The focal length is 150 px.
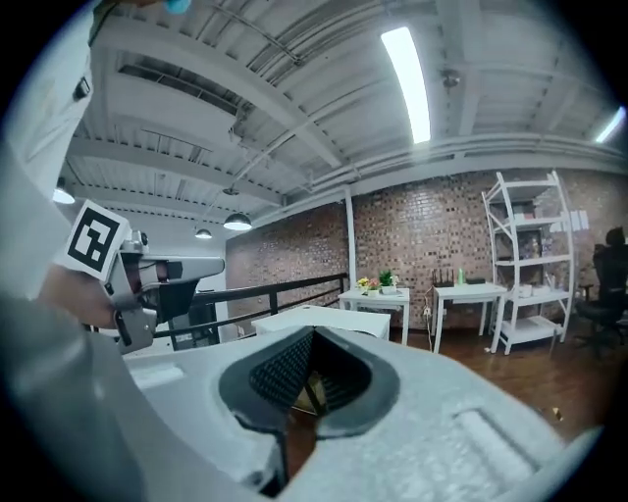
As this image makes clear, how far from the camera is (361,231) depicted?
248.7 centimetres

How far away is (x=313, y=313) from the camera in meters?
1.15

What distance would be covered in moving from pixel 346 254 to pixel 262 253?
2570mm

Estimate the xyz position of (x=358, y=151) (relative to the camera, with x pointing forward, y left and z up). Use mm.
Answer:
(2159, -735, 1696)

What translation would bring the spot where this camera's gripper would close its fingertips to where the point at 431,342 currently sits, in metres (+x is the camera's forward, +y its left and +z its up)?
(1.394, -1.576, -1.177)

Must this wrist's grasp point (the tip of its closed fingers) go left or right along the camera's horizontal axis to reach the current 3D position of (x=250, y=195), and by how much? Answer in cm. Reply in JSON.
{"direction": "left", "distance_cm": 134.7}

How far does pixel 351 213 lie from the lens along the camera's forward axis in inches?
96.80

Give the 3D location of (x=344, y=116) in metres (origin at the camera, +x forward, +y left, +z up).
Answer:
(1.494, -0.386, 1.758)

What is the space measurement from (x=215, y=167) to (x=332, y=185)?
224.6 centimetres

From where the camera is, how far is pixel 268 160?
80.01 inches

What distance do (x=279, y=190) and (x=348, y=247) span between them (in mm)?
2143

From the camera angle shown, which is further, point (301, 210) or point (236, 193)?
point (301, 210)

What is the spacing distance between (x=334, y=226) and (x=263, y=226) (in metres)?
2.33

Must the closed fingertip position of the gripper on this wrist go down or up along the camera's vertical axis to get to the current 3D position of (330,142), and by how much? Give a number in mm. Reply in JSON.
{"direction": "up", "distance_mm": 1684}

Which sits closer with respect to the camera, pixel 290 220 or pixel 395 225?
pixel 395 225

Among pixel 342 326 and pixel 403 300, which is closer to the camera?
pixel 342 326

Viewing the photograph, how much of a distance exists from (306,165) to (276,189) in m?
1.09

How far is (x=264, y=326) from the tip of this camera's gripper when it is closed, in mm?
948

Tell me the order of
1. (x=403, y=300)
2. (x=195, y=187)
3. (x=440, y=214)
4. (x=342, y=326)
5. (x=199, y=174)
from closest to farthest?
(x=342, y=326), (x=403, y=300), (x=440, y=214), (x=199, y=174), (x=195, y=187)

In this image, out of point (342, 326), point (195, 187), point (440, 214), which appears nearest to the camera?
point (342, 326)

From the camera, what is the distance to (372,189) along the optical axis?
7.820 feet

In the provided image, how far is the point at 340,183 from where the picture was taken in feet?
8.78

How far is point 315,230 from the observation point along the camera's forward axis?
10.057 ft

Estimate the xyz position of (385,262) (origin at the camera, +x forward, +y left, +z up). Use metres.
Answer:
(2.229, -1.120, -0.168)

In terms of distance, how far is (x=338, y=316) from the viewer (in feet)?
3.45

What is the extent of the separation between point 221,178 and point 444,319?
4.38 metres

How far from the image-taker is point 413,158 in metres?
1.69
